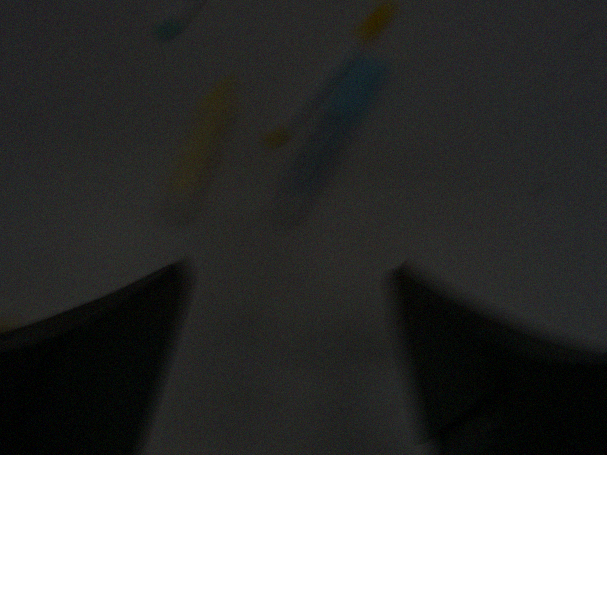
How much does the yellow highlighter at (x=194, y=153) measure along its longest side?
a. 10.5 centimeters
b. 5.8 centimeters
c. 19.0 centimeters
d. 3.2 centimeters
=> a
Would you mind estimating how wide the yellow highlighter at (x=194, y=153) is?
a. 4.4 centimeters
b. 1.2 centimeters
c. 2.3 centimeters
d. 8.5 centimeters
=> c
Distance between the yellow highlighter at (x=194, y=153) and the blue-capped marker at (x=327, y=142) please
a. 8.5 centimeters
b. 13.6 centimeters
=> a
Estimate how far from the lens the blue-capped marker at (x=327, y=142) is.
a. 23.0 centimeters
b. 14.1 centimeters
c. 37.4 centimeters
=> a
